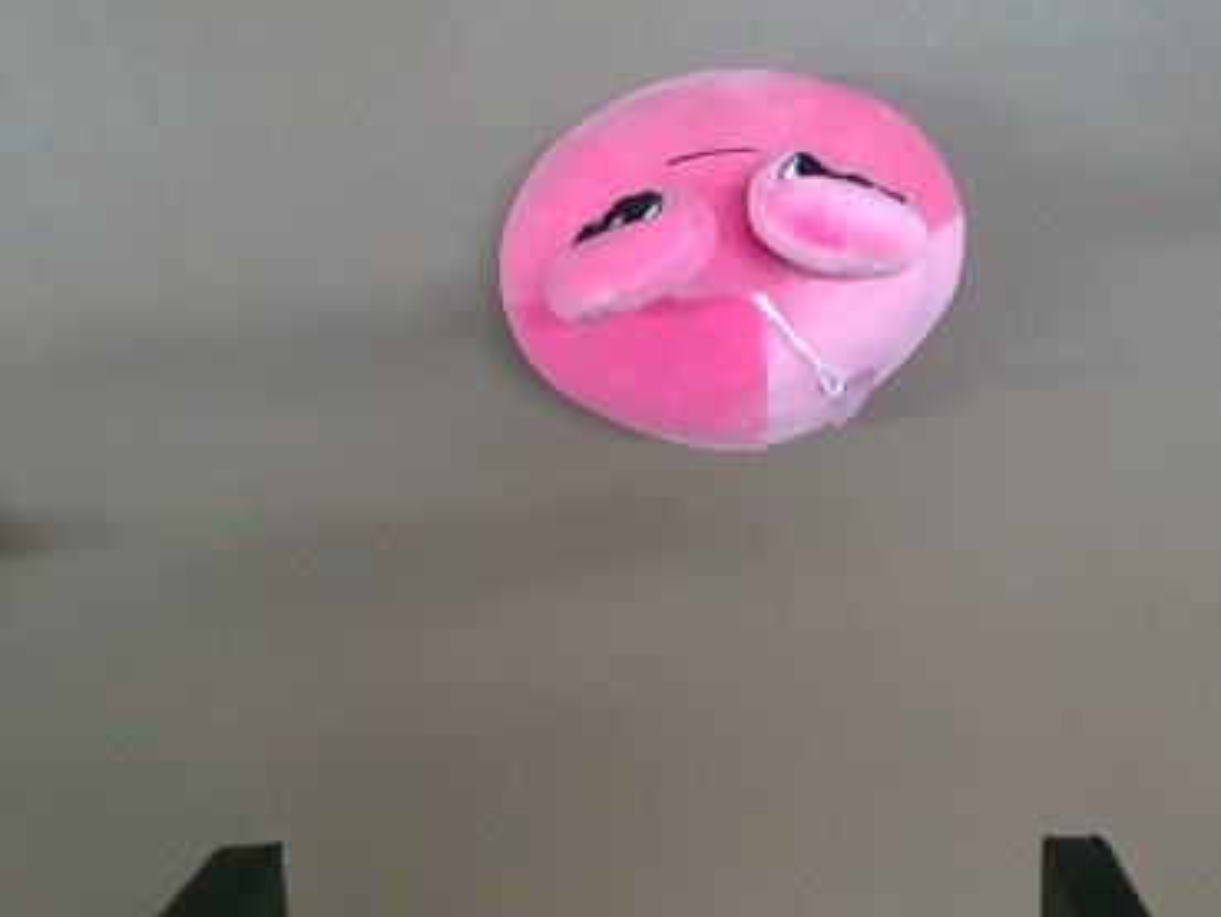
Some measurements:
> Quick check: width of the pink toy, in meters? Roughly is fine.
0.18m
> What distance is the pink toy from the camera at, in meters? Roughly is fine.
0.45m
